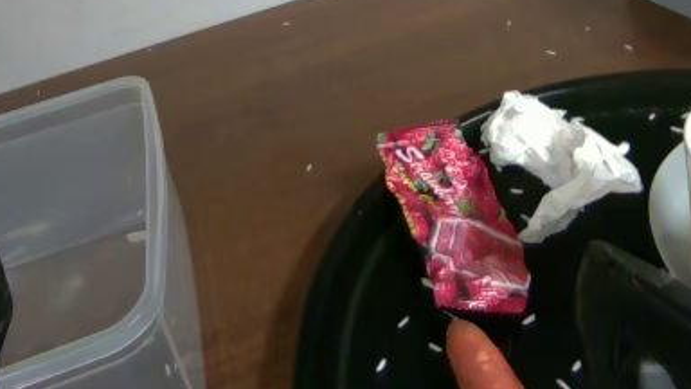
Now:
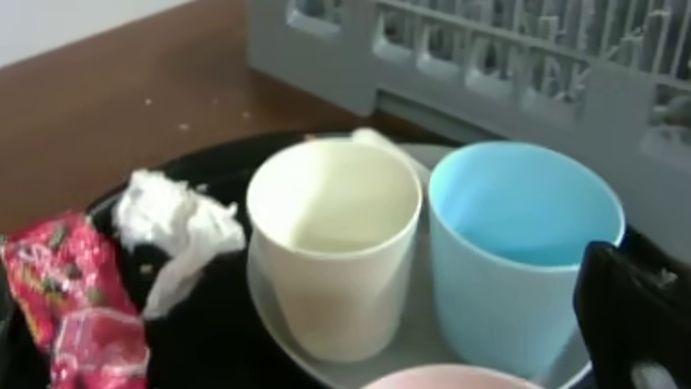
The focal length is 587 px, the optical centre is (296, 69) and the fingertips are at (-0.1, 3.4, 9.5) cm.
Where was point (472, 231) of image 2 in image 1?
out of view
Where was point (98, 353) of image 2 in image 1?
[474, 263]
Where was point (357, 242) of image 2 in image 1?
out of view
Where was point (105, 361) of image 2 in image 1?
[485, 272]
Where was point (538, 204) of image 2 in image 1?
out of view
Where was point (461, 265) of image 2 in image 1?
out of view
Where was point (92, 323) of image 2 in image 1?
[465, 232]
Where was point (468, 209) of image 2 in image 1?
out of view
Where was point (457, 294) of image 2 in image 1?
out of view
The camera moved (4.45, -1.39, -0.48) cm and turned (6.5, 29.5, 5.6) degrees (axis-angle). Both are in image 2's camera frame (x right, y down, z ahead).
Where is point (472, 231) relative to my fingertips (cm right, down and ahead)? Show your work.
Same point in image 1: out of view, so can't triangulate
Estimated depth: about 28.9 cm
Right of the camera = (x - centre x) * depth / focal length = (472 - 296) * 28.9 / 587 = 8.7 cm
Down from the camera = (y - centre y) * depth / focal length = (231 - 69) * 28.9 / 587 = 8.0 cm
From the fingertips = (right, down, depth) - fingertips = (8.7, 8.0, 28.9) - (-0.1, 3.4, 9.5) = (8.8, 4.6, 19.4) cm
If I closed now, would that point be between the fingertips? no
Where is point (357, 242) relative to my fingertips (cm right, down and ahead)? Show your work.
Same point in image 1: out of view, so can't triangulate
Estimated depth: about 29.0 cm
Right of the camera = (x - centre x) * depth / focal length = (357 - 296) * 29.0 / 587 = 3.0 cm
Down from the camera = (y - centre y) * depth / focal length = (242 - 69) * 29.0 / 587 = 8.5 cm
From the fingertips = (right, down, depth) - fingertips = (3.0, 8.5, 29.0) - (-0.1, 3.4, 9.5) = (3.1, 5.1, 19.5) cm
If I closed now, would that point be between the fingertips? no
